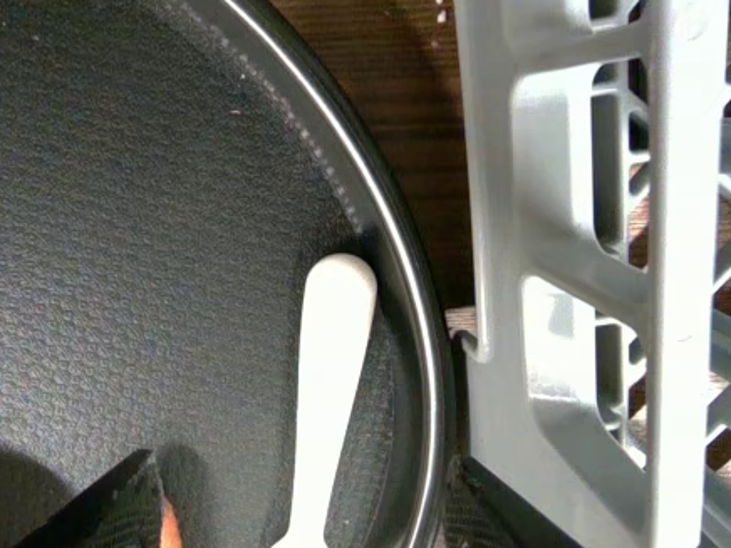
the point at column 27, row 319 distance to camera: 17.1 cm
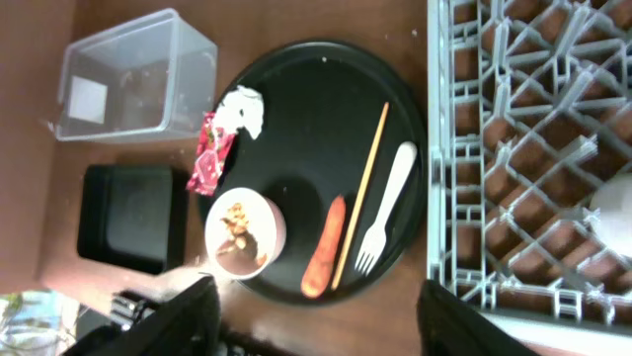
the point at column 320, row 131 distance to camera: 44.5 cm
